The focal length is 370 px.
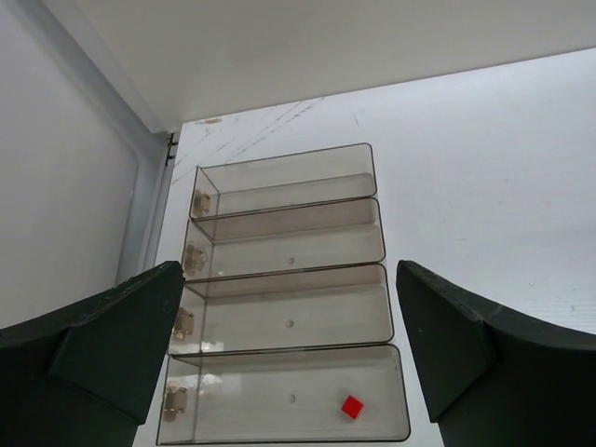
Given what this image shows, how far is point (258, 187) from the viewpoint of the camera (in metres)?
0.520

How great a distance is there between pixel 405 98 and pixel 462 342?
51.2cm

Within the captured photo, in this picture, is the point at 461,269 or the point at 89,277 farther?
the point at 89,277

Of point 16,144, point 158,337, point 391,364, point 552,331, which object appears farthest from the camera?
point 16,144

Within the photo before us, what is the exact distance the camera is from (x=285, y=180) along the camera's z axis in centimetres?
51.5

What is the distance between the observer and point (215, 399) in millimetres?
395

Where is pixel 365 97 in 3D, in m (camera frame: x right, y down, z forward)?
(0.099, -0.201, 0.556)

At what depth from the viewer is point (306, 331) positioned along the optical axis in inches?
16.10

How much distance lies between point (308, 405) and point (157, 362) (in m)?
0.286

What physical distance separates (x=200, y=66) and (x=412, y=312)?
1.697ft

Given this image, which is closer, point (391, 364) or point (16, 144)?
point (391, 364)

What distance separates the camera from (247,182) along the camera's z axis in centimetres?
51.5

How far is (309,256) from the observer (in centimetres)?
45.1

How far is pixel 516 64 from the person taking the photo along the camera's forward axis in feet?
1.702

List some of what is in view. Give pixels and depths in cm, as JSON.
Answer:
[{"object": "organizer", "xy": [372, 200], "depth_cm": 43.2}]

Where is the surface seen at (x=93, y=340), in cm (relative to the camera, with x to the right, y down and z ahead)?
(-5.1, 2.7, 8.9)

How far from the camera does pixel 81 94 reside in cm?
56.1

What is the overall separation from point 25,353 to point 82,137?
58.0cm
